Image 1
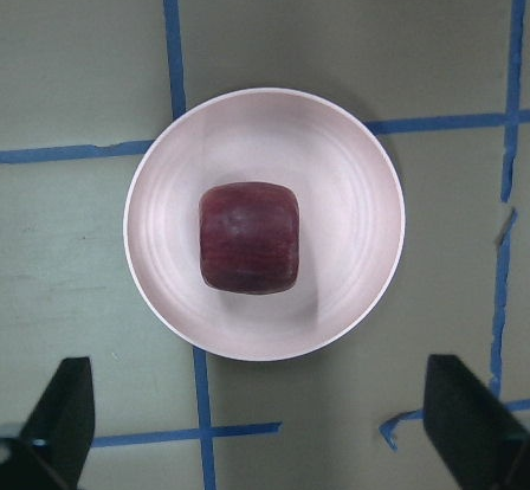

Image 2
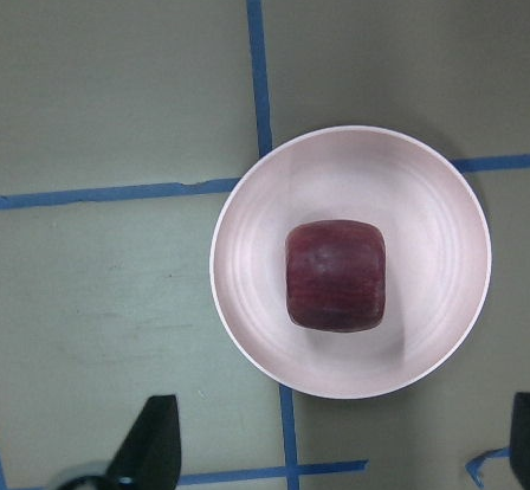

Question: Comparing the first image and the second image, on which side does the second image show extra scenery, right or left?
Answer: Left.

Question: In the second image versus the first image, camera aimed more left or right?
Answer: Left.

